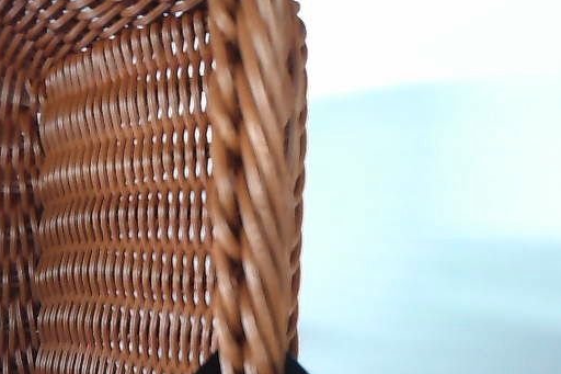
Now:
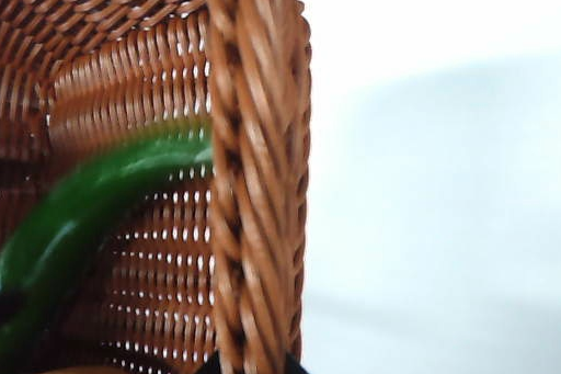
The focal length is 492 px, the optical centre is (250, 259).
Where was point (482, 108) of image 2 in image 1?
hidden
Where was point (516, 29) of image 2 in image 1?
[329, 83]
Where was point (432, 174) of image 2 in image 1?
hidden
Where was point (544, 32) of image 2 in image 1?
[349, 87]
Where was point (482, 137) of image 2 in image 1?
hidden
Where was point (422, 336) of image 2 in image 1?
hidden
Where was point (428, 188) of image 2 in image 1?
hidden
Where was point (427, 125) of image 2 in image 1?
hidden
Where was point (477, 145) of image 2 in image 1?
hidden
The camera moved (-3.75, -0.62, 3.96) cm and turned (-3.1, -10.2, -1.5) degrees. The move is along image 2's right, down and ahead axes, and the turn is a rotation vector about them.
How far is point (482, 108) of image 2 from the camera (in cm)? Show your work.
Match in image 1: hidden, so can't triangulate
Estimated depth ≈ 30.0 cm
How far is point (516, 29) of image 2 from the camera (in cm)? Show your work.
Match in image 1: (329, 83)
Lens distortion: small
Without the rotation = (329, 83) rotated by (3.1, 10.2, 1.5) degrees = (431, 46)
Shift in x = 431 - 516 = -85 px
Pixels from centre = 431 - 250 = 181 px
Depth = (focal length * move right - pixels from centre * move ahead) / shift = (492 * (-3.75) - 181 * 3.96) / (-85) = (-1845 - 716.76) / (-85) = -2561.76 / (-85) = 30.1 cm
